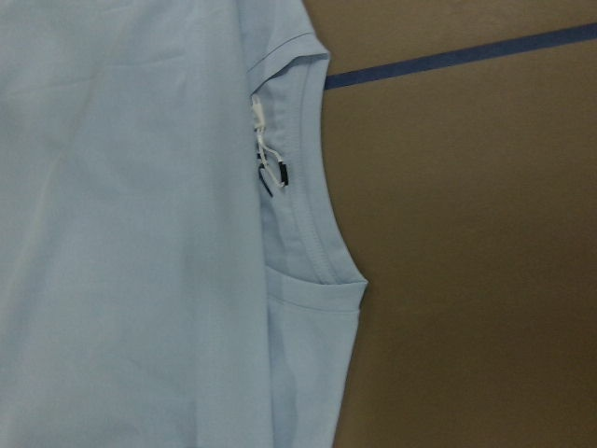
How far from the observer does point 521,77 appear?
26.8 cm

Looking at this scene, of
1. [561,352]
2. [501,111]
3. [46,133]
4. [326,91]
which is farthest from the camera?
[46,133]

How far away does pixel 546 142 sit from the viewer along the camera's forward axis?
0.259 meters

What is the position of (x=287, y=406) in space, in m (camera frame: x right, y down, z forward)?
(-0.008, 0.117, 0.274)

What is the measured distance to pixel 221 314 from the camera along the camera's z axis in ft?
0.965

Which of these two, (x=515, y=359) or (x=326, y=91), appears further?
(x=326, y=91)

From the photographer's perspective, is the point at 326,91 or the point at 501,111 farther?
the point at 326,91

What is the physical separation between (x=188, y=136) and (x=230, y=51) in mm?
70

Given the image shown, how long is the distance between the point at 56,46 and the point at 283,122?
22.3 cm

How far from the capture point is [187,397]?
11.51 inches

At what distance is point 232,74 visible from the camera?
31.7 centimetres

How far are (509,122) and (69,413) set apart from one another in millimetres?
362

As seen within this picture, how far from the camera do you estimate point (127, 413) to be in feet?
0.992

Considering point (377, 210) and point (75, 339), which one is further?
point (75, 339)

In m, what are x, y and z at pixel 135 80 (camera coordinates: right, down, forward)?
(-0.129, -0.112, 0.340)

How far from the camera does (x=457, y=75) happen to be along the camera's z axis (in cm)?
27.8

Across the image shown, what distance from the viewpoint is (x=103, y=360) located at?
12.35 inches

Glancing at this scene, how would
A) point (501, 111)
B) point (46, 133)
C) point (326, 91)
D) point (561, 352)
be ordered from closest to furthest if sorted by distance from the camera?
point (561, 352)
point (501, 111)
point (326, 91)
point (46, 133)

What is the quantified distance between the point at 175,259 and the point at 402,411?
0.181 m

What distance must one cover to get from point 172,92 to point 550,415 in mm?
327

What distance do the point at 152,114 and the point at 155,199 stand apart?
0.220ft

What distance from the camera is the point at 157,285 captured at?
0.311 metres

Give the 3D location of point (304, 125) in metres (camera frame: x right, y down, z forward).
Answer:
(0.003, -0.067, 0.296)
